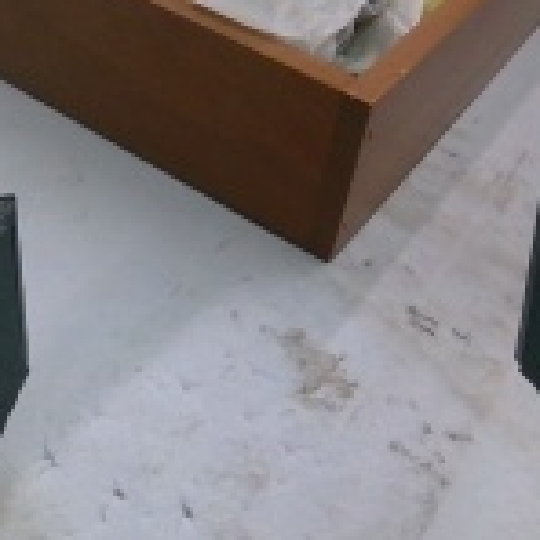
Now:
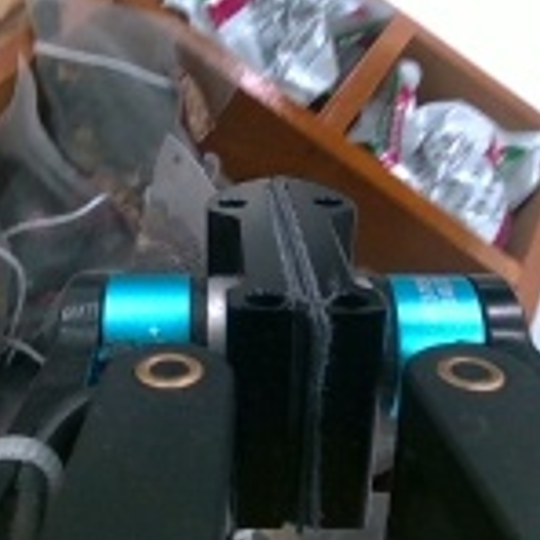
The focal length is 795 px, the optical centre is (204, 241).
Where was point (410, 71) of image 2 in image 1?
out of view
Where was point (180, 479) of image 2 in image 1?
on the gripper
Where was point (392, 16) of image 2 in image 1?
out of view
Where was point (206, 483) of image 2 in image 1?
on the gripper
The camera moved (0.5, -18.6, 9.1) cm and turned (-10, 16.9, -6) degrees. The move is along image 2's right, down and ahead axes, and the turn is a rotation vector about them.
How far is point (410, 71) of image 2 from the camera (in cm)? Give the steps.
Same point in image 1: out of view, so can't triangulate
Estimated depth ≈ 22.4 cm
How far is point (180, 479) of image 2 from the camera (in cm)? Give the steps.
Same point in image 1: it moves with the camera, so can't triangulate
Estimated depth ≈ 6.1 cm
